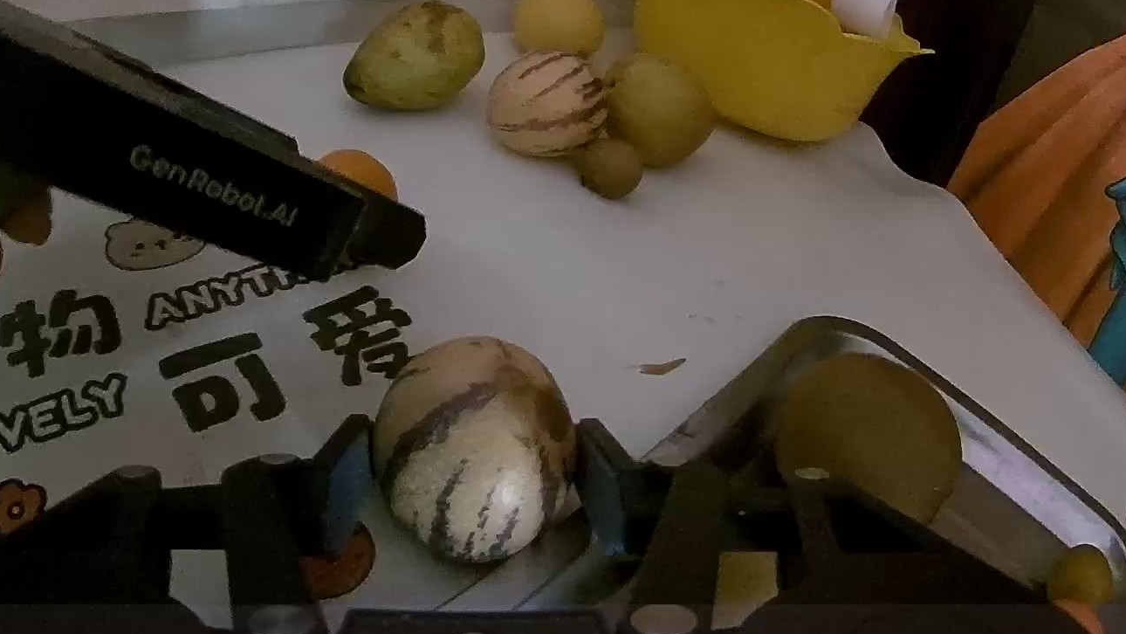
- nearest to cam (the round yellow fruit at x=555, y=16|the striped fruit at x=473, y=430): The striped fruit.
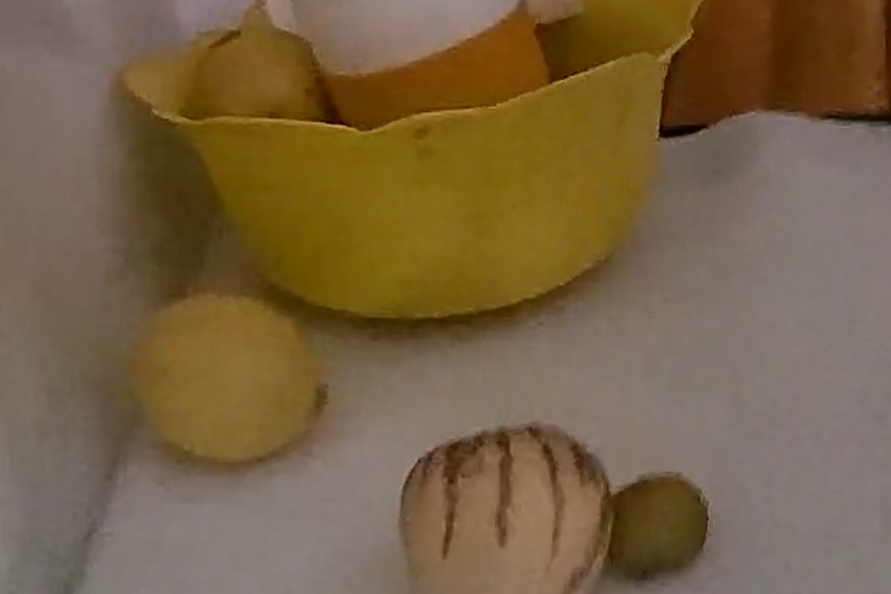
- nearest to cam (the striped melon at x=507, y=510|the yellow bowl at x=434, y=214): The striped melon.
